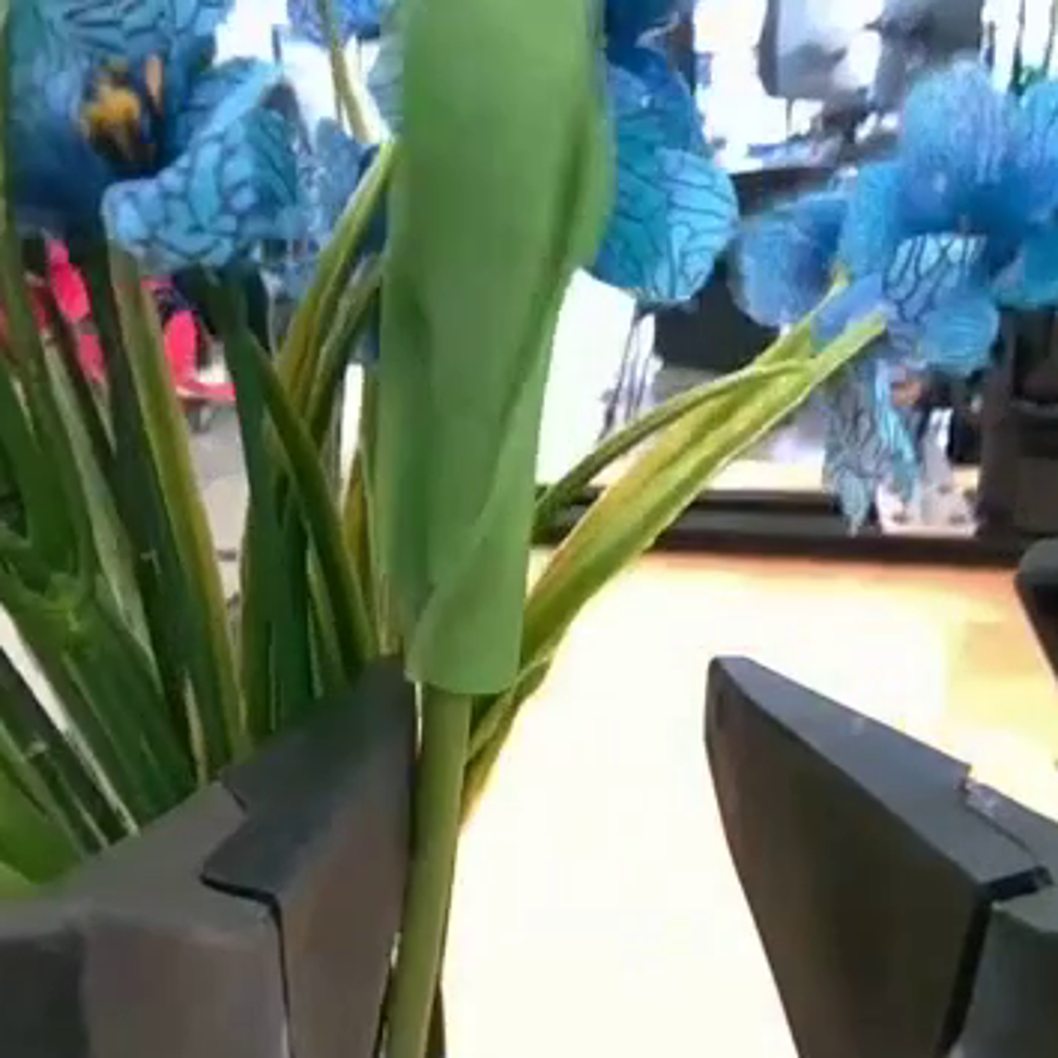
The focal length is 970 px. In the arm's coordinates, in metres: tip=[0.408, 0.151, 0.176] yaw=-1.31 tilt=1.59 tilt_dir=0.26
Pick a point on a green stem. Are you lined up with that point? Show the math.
Green stem: at (446, 706)
Spot straight below the gripper: below the image
Gap right in the image: about -0.012 m
Gap up in the image: about -0.015 m (measured in the arm's xy plane; from this camera angle, the point appears above the landing spot)
Image right, in the arm's axes = (cos(yaw), sin(yaw)) = (cos(-1.31), sin(-1.31)) = (0.258, -0.966)
Image up, in the arm's axes = (-sin(yaw), cos(yaw)) = (0.966, 0.258)
Move = gap right * image right + gap up * image up = -0.012 * (0.258, -0.966) + (-0.015) * (0.966, 0.258) = (-0.018, 0.008) m
Target = tip + move = (0.408, 0.151) + (-0.018, 0.008) = (0.390, 0.159) m
Length of the move = sqrt((-0.018)^2 + 0.008^2) = 0.01970 m
Lined up (within 0.02 m)? 0.01970 < 0.02, so yes
